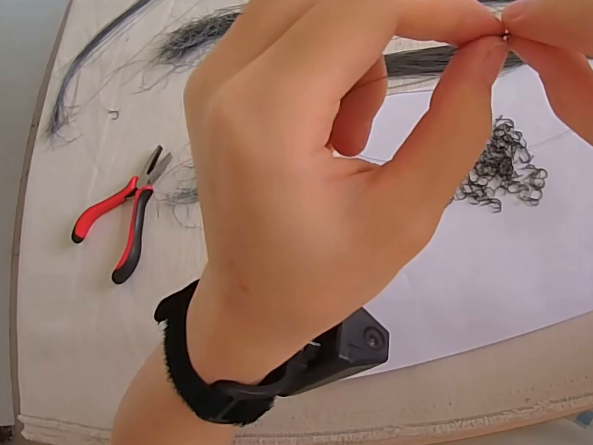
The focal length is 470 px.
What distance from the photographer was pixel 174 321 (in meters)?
0.189

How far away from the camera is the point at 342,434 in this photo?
299 mm

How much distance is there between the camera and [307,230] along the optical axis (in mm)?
113

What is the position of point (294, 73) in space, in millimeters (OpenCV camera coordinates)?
(-1, -31, 95)

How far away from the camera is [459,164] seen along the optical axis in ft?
0.380

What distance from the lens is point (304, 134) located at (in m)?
0.101

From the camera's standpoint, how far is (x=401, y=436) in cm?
28.9

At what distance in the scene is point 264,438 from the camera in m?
0.312

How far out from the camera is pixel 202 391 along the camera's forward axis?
17.5cm

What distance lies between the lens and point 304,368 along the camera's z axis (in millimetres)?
204

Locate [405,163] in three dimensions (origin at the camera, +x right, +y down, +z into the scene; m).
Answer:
(0.027, -0.015, 0.116)

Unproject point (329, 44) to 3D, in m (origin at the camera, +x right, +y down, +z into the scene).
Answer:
(0.006, -0.038, 0.094)
